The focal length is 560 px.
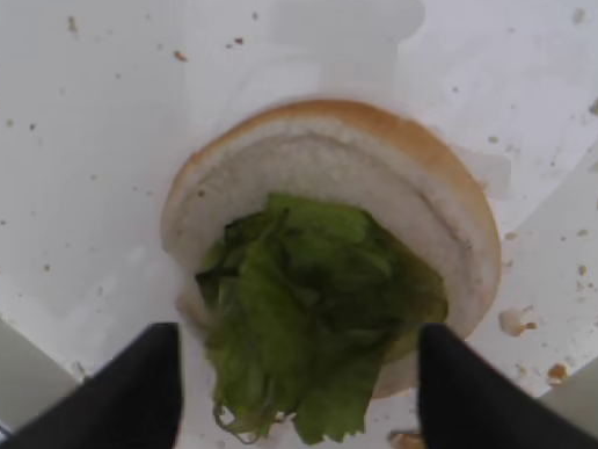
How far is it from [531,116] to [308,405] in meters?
0.095

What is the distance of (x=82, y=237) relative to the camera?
175 mm

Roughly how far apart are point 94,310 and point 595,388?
6.11 inches

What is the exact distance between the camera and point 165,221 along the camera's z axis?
158 mm

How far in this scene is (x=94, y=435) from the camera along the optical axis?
3.06 inches

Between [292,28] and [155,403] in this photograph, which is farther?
[292,28]

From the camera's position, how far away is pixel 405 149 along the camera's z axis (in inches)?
5.68

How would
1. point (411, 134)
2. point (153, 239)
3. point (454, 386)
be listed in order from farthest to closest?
point (153, 239) > point (411, 134) > point (454, 386)

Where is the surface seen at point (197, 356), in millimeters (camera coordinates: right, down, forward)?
(-33, 43, 186)

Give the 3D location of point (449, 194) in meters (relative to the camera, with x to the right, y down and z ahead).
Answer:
(0.039, -0.008, 0.147)

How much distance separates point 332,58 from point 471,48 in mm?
36

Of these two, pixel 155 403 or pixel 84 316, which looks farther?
pixel 84 316

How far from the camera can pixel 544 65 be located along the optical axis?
147 mm

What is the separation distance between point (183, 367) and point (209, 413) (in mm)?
20

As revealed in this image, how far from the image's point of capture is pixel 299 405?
0.141 m

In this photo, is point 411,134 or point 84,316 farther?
point 84,316

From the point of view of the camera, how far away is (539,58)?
0.479ft

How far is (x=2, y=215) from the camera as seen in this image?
0.175 metres

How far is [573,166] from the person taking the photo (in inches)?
6.08

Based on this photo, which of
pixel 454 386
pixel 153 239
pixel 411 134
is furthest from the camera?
pixel 153 239

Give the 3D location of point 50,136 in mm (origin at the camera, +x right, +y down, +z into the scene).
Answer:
(-72, -26, 165)

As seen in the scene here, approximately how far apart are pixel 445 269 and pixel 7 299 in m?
0.138

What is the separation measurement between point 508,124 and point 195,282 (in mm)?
98
